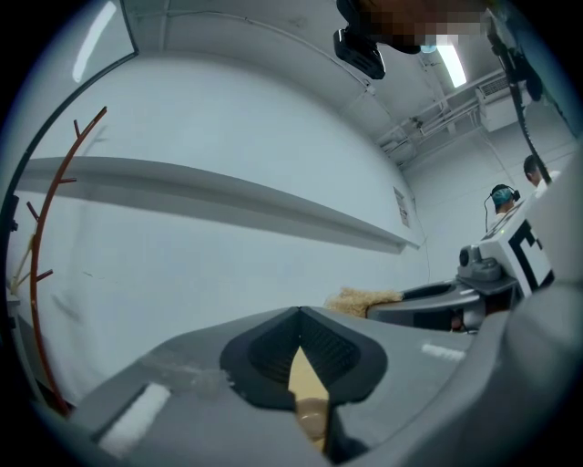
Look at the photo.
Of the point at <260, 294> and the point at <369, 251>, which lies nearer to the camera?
point at <260, 294>
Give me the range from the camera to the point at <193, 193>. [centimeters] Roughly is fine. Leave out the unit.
53
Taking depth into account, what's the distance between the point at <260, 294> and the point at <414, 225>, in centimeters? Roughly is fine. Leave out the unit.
193
